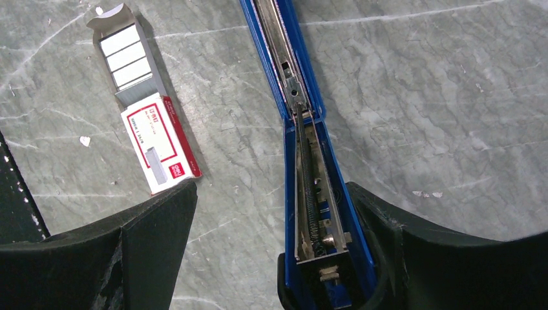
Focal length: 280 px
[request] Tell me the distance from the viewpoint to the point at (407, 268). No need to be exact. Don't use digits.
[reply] Seven centimetres
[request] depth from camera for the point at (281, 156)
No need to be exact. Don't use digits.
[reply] Twenty-two centimetres
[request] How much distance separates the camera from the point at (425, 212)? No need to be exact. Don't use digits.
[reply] Twenty-one centimetres
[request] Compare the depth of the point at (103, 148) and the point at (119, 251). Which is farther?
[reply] The point at (103, 148)
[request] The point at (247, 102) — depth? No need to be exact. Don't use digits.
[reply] Twenty-two centimetres
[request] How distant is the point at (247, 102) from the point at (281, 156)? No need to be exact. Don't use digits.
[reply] Five centimetres
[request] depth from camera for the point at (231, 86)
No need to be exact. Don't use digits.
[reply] Twenty-two centimetres
